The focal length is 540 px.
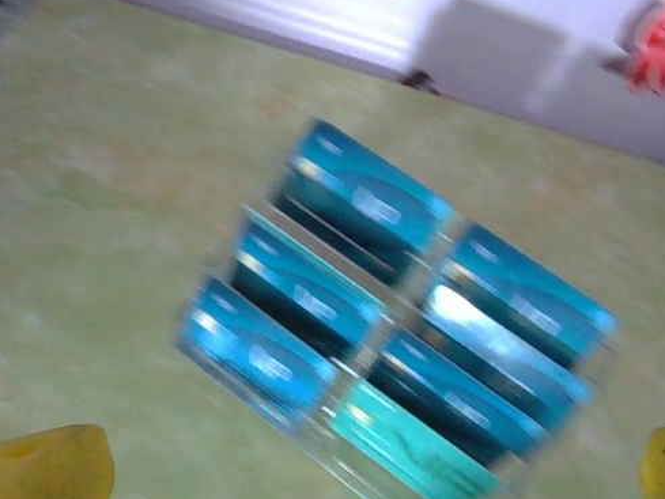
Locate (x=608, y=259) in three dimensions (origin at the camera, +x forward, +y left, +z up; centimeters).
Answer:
(42.9, -23.0, -0.8)

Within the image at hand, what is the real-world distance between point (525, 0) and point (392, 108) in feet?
0.48

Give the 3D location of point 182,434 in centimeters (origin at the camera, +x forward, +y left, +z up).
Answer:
(28.9, 7.9, -9.9)

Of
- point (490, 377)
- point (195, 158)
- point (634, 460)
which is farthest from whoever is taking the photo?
point (195, 158)

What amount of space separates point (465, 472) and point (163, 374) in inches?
6.76

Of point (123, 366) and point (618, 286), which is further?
point (618, 286)

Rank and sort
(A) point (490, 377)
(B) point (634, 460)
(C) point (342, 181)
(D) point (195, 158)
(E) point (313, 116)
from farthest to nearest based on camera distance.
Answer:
(E) point (313, 116), (D) point (195, 158), (B) point (634, 460), (C) point (342, 181), (A) point (490, 377)

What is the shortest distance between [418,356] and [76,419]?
7.07 inches

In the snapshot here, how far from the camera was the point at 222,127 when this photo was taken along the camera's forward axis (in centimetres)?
42.6

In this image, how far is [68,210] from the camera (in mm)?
355

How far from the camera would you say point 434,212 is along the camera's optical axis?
0.888 ft

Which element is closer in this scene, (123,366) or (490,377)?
(490,377)

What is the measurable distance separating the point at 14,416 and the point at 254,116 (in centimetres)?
27.0

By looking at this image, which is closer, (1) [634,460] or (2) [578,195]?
(1) [634,460]

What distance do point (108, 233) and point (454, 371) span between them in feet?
0.77

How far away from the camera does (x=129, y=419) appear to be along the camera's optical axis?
0.29 meters

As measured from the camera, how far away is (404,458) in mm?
281

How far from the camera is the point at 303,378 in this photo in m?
0.28

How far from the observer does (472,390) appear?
0.26 metres

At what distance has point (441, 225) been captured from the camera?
0.887ft

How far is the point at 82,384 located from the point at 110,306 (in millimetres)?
48

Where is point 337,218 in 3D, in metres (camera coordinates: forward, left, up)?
(0.287, -0.003, 0.017)

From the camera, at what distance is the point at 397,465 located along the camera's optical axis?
0.29 metres
